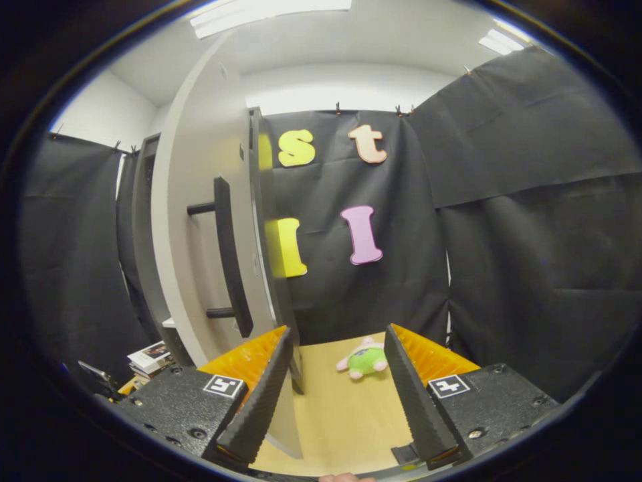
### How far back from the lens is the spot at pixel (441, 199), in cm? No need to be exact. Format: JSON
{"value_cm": 90}

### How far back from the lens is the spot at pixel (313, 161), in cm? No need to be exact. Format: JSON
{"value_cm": 102}

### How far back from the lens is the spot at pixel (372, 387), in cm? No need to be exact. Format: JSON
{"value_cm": 50}

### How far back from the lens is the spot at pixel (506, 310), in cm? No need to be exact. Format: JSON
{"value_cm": 57}

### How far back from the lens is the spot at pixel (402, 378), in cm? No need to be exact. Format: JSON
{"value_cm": 8}

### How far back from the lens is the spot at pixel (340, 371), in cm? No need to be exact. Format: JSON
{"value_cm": 62}

